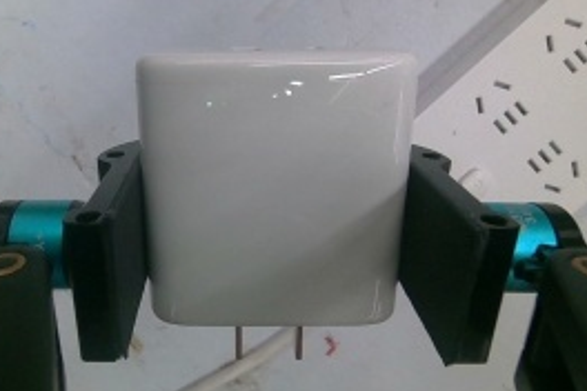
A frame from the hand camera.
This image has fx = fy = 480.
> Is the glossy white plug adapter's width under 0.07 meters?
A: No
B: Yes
B: Yes
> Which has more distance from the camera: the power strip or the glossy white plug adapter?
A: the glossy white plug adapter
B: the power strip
B: the power strip
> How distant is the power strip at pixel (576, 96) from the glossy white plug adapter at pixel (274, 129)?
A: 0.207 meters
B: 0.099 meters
A: 0.207 meters
